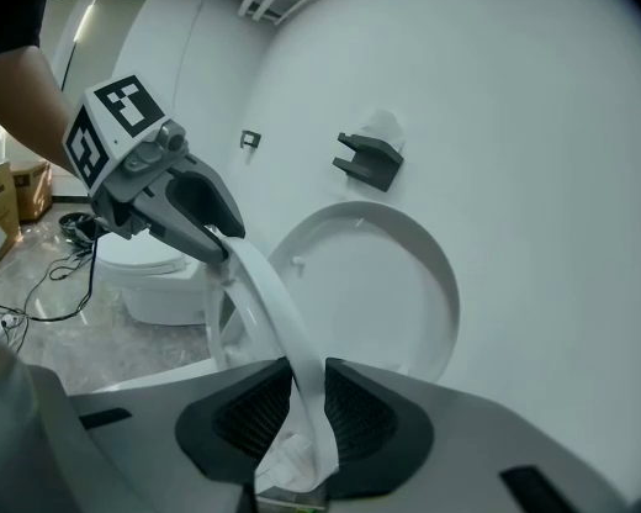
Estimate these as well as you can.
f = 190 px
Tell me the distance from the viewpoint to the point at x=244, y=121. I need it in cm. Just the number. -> 158.9
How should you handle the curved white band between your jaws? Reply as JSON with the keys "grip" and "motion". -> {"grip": "firm but gentle, so the band doesn't slip or bend", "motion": "slow and coordinated with the other gripper holding it"}
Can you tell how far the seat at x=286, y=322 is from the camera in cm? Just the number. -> 11.5
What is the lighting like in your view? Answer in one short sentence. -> The scene is rather dim, with a cool, slightly greenish tint.
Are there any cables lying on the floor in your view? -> Yes, on the left.
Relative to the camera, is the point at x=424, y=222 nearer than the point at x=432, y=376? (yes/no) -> no
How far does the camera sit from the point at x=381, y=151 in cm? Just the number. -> 39.0
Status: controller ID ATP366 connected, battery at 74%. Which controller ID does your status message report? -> ATP366
